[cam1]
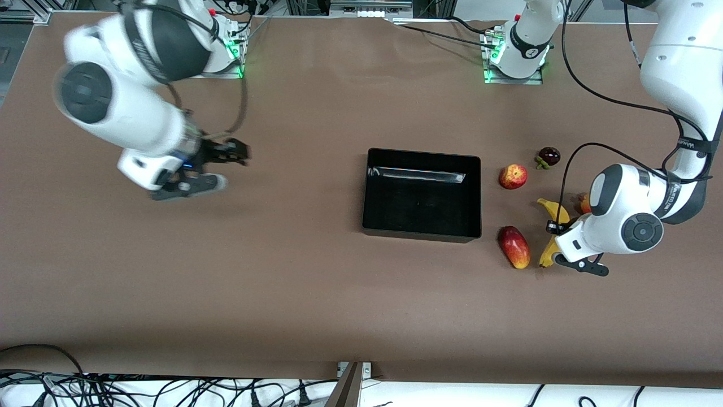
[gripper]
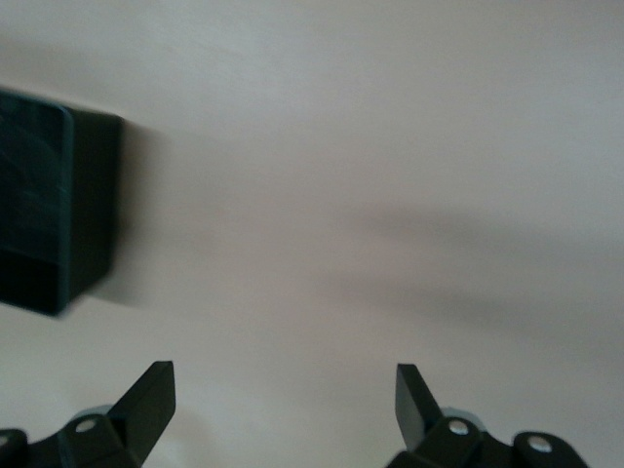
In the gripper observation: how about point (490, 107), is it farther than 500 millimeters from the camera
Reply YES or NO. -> NO
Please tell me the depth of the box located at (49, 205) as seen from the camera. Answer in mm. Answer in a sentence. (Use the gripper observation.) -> The range from the camera to the box located at (49, 205) is 473 millimeters.
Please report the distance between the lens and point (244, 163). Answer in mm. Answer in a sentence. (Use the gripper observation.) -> Point (244, 163) lies at roughly 429 millimeters from the camera.
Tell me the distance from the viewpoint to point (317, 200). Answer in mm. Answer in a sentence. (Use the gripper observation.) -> Point (317, 200) is at a depth of 430 millimeters.
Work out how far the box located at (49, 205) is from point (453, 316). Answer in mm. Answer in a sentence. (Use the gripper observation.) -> The actual distance between the box located at (49, 205) and point (453, 316) is close to 520 millimeters.
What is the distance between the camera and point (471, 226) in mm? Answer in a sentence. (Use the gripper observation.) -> Point (471, 226) sits 417 millimeters from the camera.
